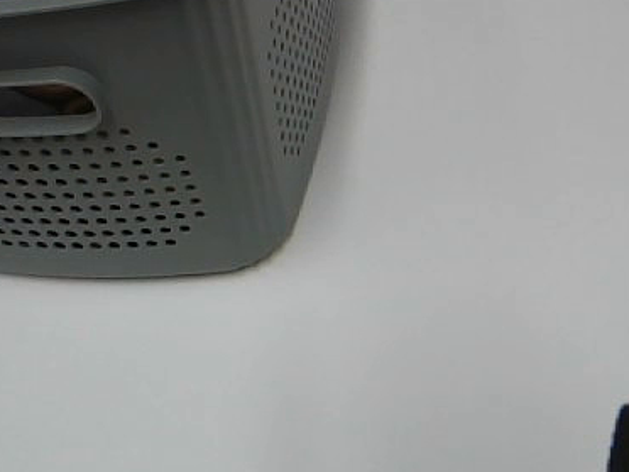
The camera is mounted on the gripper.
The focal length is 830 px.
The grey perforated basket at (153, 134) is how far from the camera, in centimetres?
About 37.8 centimetres
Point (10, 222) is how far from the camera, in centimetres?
About 44.2 centimetres
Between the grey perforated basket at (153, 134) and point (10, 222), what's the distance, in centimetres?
About 11.6 centimetres
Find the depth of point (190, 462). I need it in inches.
About 15.7 inches
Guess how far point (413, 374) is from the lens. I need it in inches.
About 16.4 inches
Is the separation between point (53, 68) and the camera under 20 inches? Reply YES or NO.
YES
